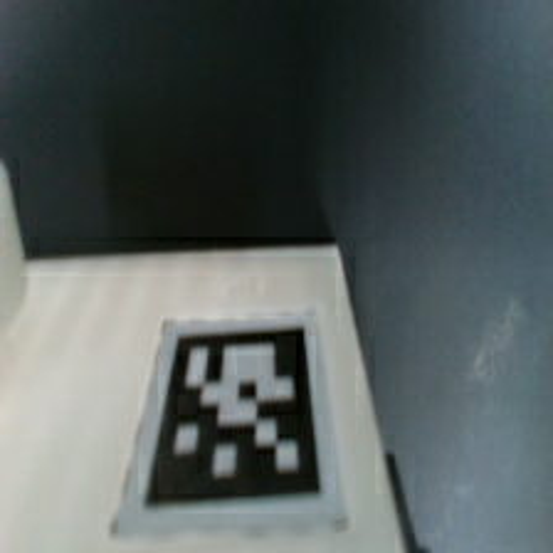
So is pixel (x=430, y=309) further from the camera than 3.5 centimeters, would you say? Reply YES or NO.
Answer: YES
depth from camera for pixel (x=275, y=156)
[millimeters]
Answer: Roughly 71 millimeters from the viewpoint.
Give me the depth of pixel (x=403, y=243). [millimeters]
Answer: Estimated at 76 millimeters.
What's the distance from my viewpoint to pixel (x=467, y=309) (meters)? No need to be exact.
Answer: 0.08 meters.
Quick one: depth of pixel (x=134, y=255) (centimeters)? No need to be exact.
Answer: Estimated at 8 centimeters.
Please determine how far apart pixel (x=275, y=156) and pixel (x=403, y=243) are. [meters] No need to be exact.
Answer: It comes to 0.03 meters.
